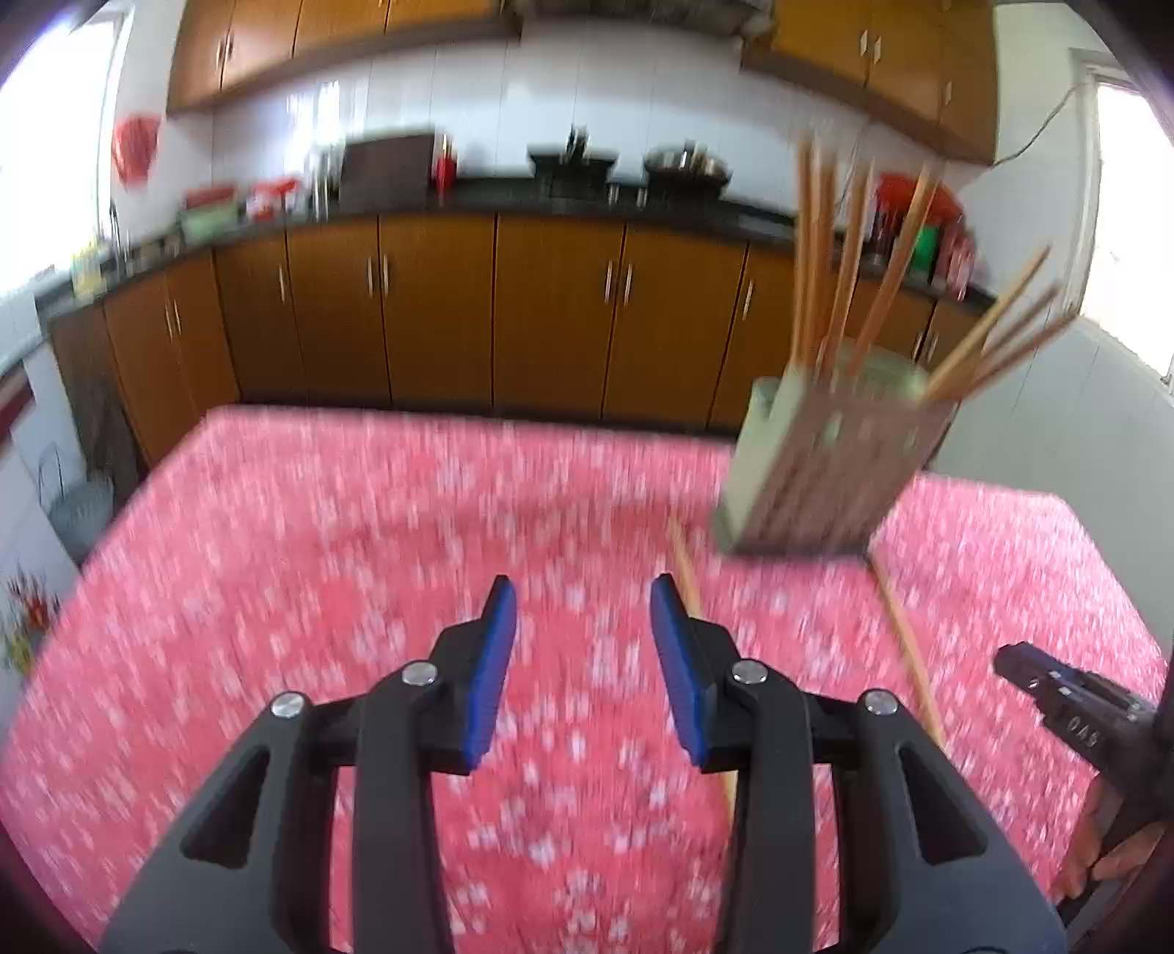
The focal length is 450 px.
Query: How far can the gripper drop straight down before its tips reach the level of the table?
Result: Roughly 4 inches
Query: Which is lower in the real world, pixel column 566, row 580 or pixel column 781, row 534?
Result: Pixel column 566, row 580
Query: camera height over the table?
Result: Roughly 8 inches
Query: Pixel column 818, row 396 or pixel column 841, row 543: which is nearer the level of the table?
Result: Pixel column 841, row 543
